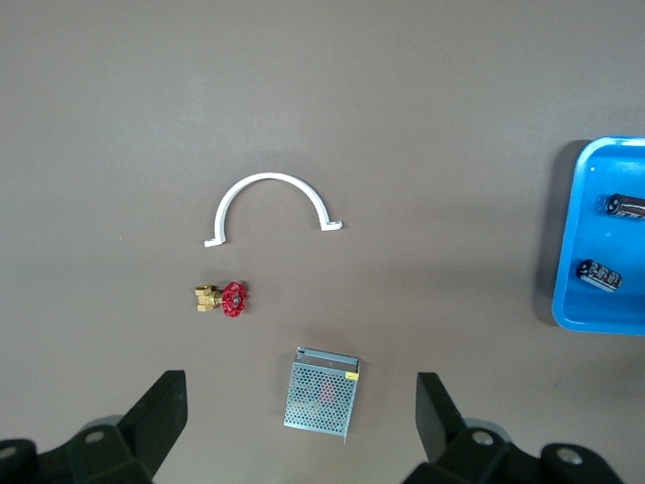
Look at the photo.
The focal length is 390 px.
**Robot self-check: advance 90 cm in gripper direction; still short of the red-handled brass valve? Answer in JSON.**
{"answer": false}

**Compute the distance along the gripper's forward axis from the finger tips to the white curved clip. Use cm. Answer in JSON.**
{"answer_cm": 38.8}

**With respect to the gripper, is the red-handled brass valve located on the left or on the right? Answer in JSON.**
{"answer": "left"}

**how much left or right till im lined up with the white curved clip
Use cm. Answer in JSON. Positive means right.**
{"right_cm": 1.0}

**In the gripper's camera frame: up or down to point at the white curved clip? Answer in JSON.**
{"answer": "up"}

